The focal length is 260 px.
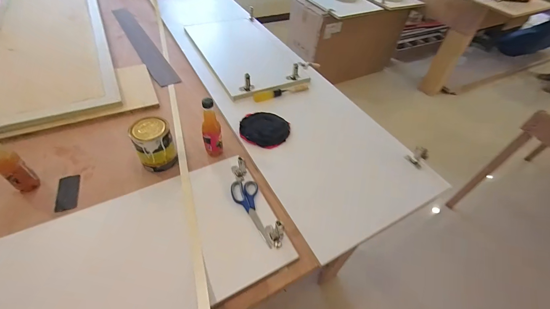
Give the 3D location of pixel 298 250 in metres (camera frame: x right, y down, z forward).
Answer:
(0.057, 0.233, 0.640)

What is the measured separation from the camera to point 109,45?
47.27 inches

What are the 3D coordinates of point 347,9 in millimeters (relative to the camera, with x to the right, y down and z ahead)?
(655, -1305, 2358)

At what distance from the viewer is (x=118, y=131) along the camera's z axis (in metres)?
0.869

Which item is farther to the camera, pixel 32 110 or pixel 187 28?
pixel 187 28

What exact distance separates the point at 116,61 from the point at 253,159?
2.535ft

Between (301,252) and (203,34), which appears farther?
(203,34)

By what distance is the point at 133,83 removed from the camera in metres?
1.017

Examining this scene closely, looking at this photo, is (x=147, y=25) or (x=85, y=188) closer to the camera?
(x=85, y=188)

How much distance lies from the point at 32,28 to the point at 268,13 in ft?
6.178

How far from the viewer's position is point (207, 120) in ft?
2.481

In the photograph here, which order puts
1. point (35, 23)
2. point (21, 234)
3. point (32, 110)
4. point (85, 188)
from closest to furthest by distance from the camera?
1. point (21, 234)
2. point (85, 188)
3. point (32, 110)
4. point (35, 23)

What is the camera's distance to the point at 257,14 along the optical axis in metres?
2.574

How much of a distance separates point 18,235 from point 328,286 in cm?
112.9

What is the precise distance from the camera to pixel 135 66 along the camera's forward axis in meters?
1.134

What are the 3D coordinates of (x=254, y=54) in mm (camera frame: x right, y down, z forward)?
(-94, -462, 1215)

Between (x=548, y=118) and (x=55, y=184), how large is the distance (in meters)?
1.859

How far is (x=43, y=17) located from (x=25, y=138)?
2.887 ft

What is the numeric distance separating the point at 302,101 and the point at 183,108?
0.450 metres

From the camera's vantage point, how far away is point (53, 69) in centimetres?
113.3

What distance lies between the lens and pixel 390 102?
267.4 cm

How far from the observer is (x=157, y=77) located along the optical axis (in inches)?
42.62

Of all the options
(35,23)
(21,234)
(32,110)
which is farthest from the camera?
(35,23)
